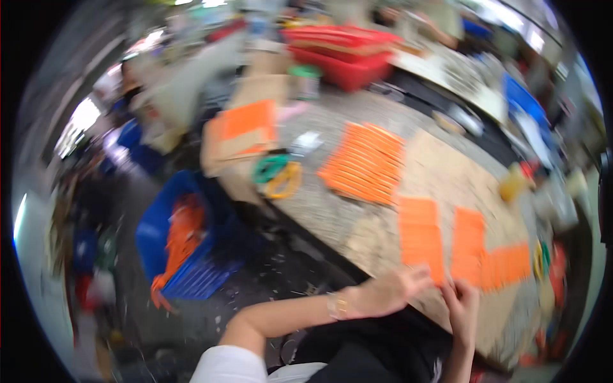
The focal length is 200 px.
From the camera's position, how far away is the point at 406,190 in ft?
1.325

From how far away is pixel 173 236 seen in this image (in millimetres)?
885

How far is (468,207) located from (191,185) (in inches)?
46.28

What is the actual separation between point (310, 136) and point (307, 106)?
0.471 feet

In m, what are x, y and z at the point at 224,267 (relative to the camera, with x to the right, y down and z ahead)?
(-0.489, 0.410, 0.986)

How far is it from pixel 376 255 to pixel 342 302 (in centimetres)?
13.8

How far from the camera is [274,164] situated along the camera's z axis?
0.491 meters

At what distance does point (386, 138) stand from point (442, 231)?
26.4 cm

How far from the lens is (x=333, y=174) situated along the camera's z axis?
0.448 m

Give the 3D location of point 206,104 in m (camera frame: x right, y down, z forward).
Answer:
(-0.423, -0.367, 0.650)

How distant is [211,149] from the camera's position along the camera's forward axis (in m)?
0.562

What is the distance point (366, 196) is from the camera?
0.409 meters

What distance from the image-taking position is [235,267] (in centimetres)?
103.2

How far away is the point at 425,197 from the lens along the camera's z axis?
1.282 ft

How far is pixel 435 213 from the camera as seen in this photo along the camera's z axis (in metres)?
0.368

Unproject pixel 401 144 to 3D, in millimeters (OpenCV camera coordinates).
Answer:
(232, -131, 454)
